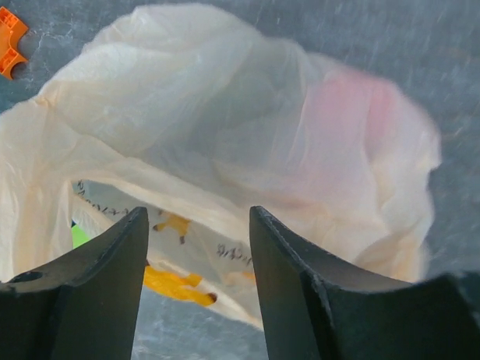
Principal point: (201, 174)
Question: Find the displacement vector from the gripper fingertips to the yellow-orange toy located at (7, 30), in centimetres, with components along the camera axes, x right, y up, z backward.
Answer: -23.6, 19.2, -25.8

